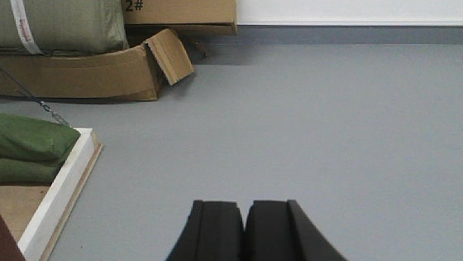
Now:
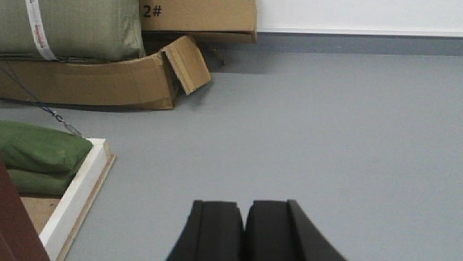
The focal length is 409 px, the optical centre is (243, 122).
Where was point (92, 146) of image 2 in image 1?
[79, 135]
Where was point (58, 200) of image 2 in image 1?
[48, 187]
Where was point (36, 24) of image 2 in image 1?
[21, 19]
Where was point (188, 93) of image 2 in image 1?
[171, 84]
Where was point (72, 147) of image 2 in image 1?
[60, 135]
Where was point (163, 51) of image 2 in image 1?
[146, 43]
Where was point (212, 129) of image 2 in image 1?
[196, 118]
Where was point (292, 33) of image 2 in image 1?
[270, 25]
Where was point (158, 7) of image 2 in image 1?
[139, 1]
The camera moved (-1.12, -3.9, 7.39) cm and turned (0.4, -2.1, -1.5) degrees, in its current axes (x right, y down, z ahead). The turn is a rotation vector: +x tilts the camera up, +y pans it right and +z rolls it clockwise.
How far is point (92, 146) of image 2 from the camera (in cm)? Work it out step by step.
In image 1: (79, 135)
Lens distortion: small
With the camera's turn undone = (79, 135) rotated by (-0.4, 2.1, 1.5) degrees = (96, 134)
Disparity in y = 134 − 146 = -12 px
Pixels from centre = 134 − 122 = 12 px
Depth = (focal length × move down − pixels from centre × move ahead) / disparity = (409 × (-3.9) − 12 × 7.39) / (-12) = (-1595.1 − 88.68) / (-12) = -1683.78 / (-12) = 140.3 cm
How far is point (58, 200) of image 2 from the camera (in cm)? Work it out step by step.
In image 1: (48, 187)
Lens distortion: small
With the camera's turn undone = (48, 187) rotated by (-0.4, 2.1, 1.5) degrees = (64, 184)
Disparity in y = 184 − 200 = -16 px
Pixels from centre = 184 − 122 = 62 px
Depth = (focal length × move down − pixels from centre × move ahead) / disparity = (409 × (-3.9) − 62 × 7.39) / (-16) = (-1595.1 − 458.18) / (-16) = -2053.28 / (-16) = 128.3 cm
